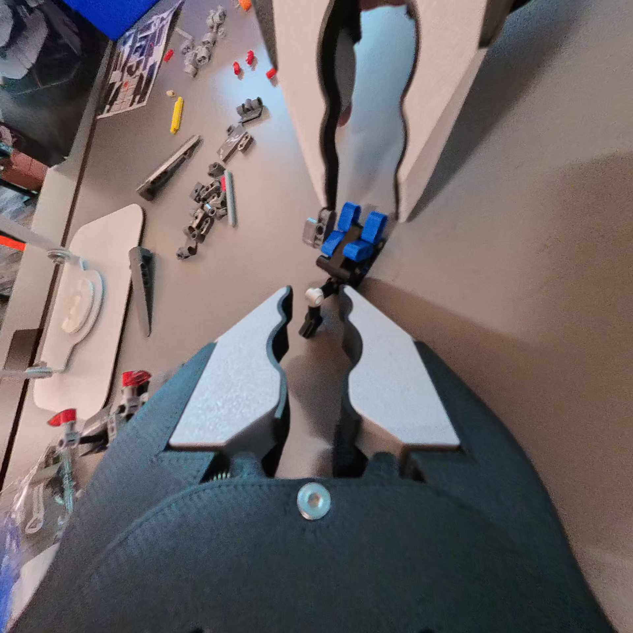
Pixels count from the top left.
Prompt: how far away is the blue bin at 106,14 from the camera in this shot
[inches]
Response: 16.1 inches or so.

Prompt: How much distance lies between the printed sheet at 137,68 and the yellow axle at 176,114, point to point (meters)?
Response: approx 0.192 meters

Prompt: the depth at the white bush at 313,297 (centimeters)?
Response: 14.0 centimeters, roughly.

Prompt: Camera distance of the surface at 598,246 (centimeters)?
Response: I'd estimate 10.5 centimeters.

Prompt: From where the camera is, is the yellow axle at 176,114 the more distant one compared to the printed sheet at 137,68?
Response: No.

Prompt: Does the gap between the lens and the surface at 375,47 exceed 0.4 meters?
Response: No.

